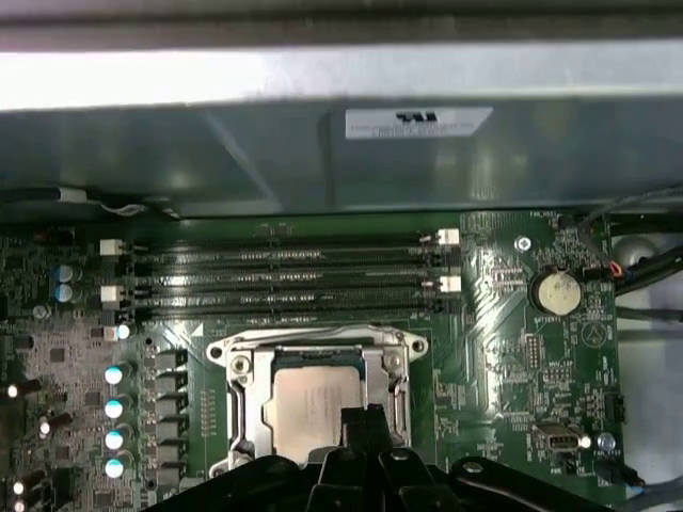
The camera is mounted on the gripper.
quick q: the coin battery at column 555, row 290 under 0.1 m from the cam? Nope.
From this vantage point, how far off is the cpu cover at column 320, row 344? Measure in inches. Around 7.7 in.
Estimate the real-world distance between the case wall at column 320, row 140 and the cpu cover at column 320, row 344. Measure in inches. Around 4.5 in.
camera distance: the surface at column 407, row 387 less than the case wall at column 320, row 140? Nope.
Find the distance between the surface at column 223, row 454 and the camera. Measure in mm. Around 194 mm.
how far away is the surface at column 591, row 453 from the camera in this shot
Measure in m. Around 0.197 m.
